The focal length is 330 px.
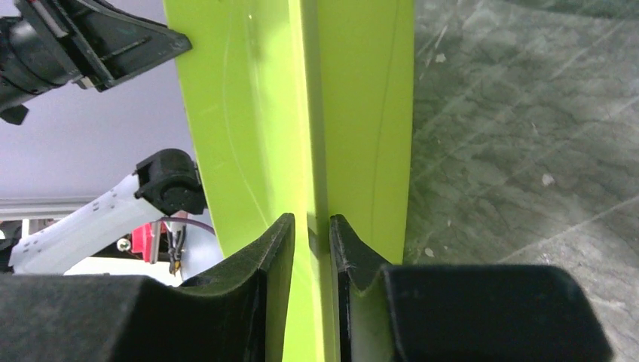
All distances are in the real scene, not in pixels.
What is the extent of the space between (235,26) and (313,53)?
24.1 centimetres

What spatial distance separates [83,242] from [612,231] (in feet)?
1.810

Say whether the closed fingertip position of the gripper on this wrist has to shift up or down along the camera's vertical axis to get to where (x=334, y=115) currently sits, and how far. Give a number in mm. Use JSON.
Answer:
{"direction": "up", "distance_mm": 47}

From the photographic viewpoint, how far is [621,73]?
6.05 inches

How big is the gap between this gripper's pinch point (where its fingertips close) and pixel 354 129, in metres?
0.047

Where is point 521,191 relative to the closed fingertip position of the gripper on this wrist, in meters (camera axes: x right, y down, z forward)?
(0.120, -0.011, 0.040)

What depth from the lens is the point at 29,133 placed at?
1.966 ft

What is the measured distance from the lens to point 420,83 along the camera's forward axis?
0.827 feet

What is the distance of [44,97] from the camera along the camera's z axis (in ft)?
1.892

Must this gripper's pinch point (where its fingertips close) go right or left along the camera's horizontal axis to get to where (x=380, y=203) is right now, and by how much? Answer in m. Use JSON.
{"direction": "right", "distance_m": 0.037}

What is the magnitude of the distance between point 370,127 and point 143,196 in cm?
38.4

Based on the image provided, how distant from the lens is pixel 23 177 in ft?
2.097

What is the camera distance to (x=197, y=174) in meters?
0.467

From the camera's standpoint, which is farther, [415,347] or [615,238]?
[615,238]

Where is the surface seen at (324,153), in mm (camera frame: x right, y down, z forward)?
(0, -11, 136)

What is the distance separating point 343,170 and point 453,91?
12.2 centimetres

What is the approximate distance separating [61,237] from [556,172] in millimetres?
550

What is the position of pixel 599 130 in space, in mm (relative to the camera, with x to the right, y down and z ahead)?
(136, -24, 160)

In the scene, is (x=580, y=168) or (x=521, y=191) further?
(x=521, y=191)

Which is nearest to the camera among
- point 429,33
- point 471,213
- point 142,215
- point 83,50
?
point 471,213

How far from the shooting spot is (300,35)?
0.388ft

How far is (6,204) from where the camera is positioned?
654 millimetres

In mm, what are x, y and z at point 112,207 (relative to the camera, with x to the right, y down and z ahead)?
(-286, 38, 436)

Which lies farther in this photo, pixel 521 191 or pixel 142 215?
pixel 142 215

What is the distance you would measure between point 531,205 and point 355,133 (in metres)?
0.113

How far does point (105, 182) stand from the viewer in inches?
28.41

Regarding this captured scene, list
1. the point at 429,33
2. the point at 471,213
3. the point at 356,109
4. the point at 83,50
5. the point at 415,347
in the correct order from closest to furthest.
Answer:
1. the point at 415,347
2. the point at 356,109
3. the point at 471,213
4. the point at 429,33
5. the point at 83,50
